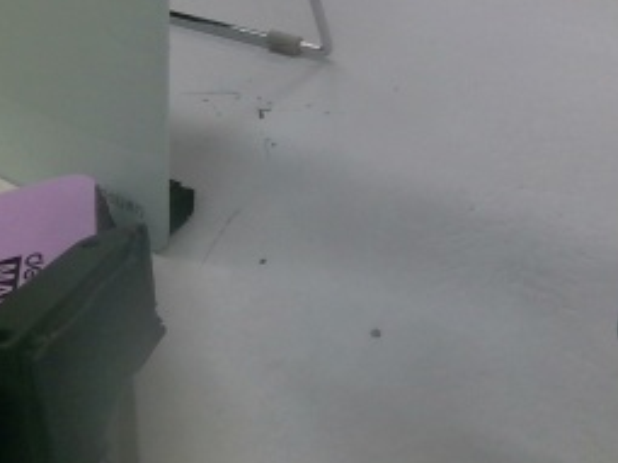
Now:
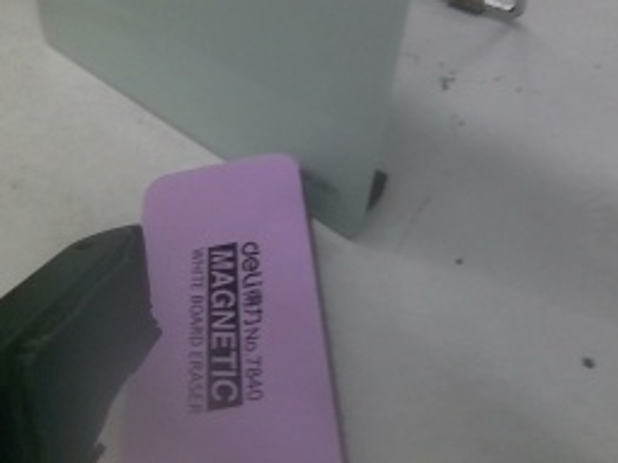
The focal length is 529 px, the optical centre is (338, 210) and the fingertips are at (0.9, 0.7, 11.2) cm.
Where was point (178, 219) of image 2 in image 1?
out of view
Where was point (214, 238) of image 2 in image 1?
out of view
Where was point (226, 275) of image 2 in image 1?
[5, 285]
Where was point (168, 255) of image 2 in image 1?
out of view
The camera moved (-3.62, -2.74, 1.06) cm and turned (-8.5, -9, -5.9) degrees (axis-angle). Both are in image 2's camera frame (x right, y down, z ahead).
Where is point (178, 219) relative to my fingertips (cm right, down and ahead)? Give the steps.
Match in image 1: out of view, so can't triangulate
Depth by eye ≈ 15.7 cm
Right of the camera = (x - centre x) · depth / focal length = (178 - 338) · 15.7 / 529 = -4.7 cm
Down from the camera = (y - centre y) · depth / focal length = (219 - 210) · 15.7 / 529 = 0.3 cm
Offset = (right, down, depth) - fingertips = (-4.7, 0.3, 15.7) - (0.9, 0.7, 11.2) = (-5.6, -0.4, 4.5) cm
Between the fingers? no
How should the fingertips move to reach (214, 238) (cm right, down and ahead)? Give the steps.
Match in image 1: out of view, so can't triangulate
Depth by eye ≈ 15.1 cm
Right of the camera = (x - centre x) · depth / focal length = (214 - 338) · 15.1 / 529 = -3.5 cm
Down from the camera = (y - centre y) · depth / focal length = (238 - 210) · 15.1 / 529 = 0.8 cm
Offset = (right, down, depth) - fingertips = (-3.5, 0.8, 15.1) - (0.9, 0.7, 11.2) = (-4.4, 0.1, 3.9) cm
Between the fingers? no
